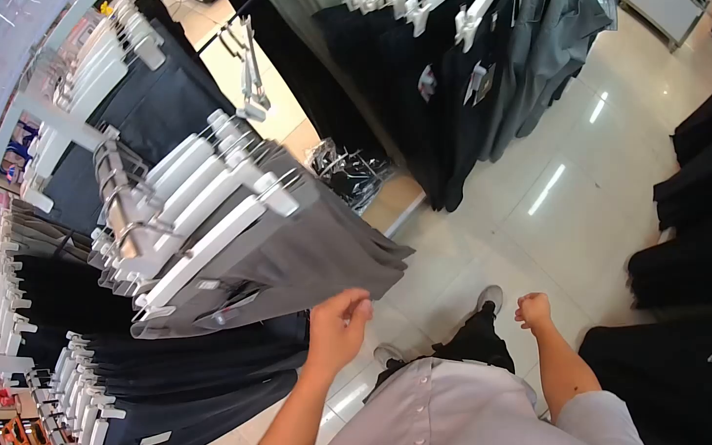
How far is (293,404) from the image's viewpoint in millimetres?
326

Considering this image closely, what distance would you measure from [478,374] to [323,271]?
340 mm

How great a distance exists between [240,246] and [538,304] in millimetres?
545

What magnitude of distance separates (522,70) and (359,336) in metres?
0.853

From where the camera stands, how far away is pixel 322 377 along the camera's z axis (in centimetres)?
33.4

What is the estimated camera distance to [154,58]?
288 millimetres

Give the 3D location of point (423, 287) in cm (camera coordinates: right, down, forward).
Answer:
(30.6, 29.6, 132.5)

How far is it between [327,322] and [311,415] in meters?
0.138

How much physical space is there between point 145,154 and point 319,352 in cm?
39.7

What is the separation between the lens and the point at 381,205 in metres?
1.432

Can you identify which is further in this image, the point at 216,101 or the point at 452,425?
the point at 216,101

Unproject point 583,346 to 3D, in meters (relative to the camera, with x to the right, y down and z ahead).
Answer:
(1.110, 0.613, 1.062)

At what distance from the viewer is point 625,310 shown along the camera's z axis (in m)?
1.025

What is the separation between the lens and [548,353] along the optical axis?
0.402 meters

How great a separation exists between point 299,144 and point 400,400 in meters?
1.353

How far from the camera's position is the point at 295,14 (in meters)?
0.475

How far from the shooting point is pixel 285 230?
0.370 metres

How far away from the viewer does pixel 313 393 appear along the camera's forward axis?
0.332 m

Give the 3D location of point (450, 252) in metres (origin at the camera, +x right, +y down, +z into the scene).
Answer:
(0.436, 0.138, 1.346)
